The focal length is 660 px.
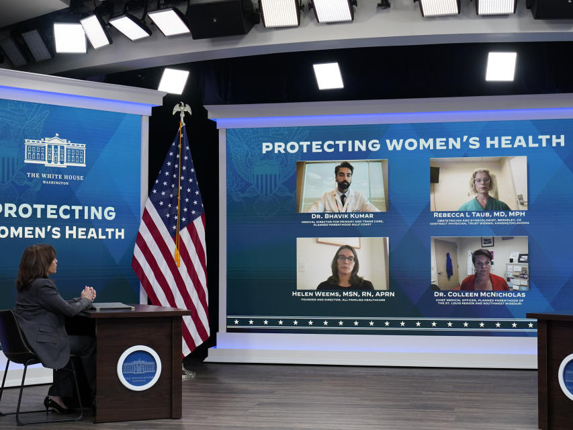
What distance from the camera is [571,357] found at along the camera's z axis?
413 cm

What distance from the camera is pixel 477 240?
6872 millimetres

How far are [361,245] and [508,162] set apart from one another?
1749 millimetres

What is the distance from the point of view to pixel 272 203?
286 inches

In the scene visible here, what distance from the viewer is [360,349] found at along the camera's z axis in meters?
7.01

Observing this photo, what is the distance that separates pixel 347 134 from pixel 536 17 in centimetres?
231

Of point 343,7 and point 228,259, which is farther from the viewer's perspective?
point 228,259

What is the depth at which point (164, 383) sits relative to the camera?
458cm

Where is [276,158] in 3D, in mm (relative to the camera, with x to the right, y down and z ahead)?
(-110, -622, 7265)

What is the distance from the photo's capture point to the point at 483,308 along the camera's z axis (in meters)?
6.86

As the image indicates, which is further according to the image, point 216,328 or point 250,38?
point 216,328

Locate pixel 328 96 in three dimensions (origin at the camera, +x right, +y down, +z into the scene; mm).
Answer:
(454, -1273, 7118)

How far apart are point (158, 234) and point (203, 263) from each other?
54cm

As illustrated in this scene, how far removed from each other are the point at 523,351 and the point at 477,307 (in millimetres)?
629

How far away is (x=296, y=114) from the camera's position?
7.15m

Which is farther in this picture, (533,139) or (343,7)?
(533,139)

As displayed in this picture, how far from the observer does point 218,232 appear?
7.46 meters

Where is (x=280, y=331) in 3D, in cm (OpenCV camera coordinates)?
(-7, 126, 715)

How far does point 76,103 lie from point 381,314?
3.79 metres

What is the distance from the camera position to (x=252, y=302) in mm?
7222

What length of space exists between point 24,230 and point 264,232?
96.4 inches
